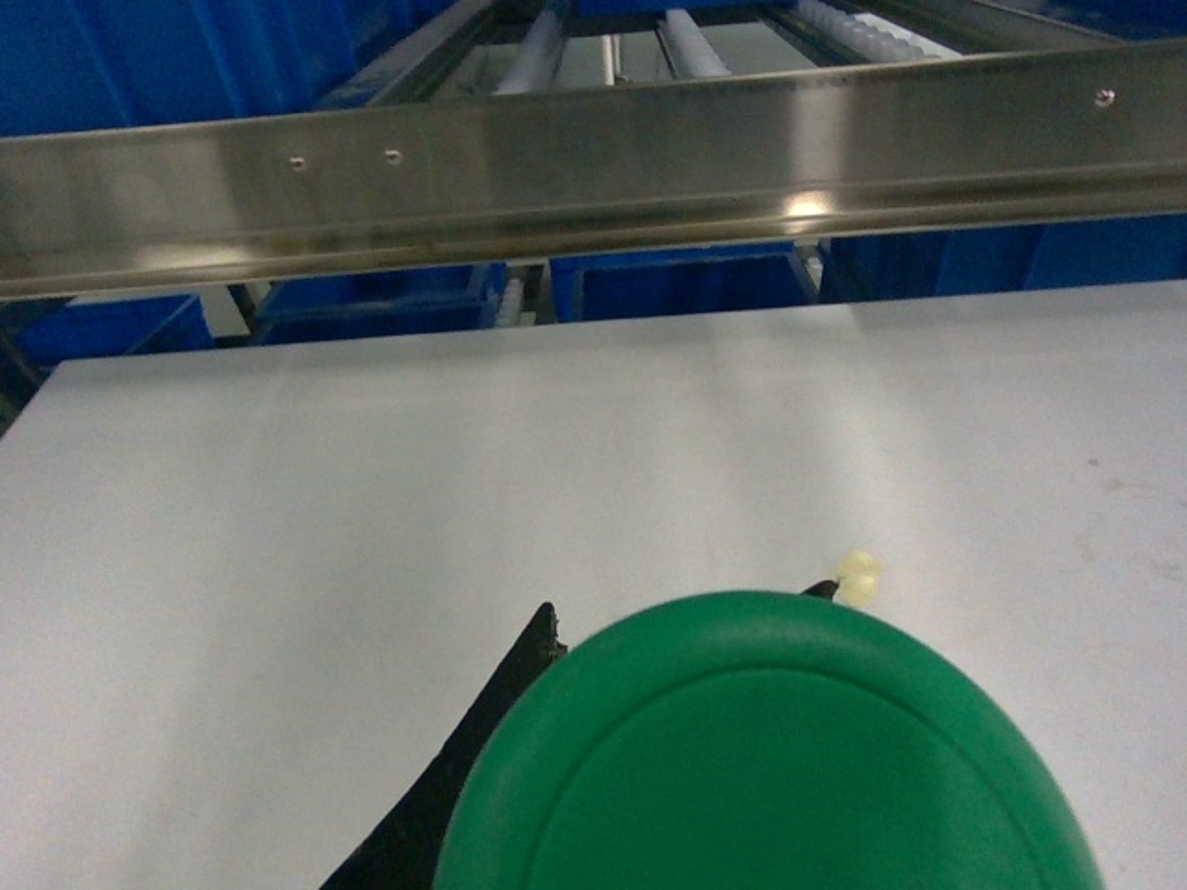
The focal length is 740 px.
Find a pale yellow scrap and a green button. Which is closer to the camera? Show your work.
Pale yellow scrap: at (855, 573), depth ≈ 39.9 cm
Green button: at (770, 750), depth ≈ 7.2 cm
Compare the depths: 7.2 < 39.9
Closer: green button
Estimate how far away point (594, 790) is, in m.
0.071
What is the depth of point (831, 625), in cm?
8.1
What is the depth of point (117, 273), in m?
0.484
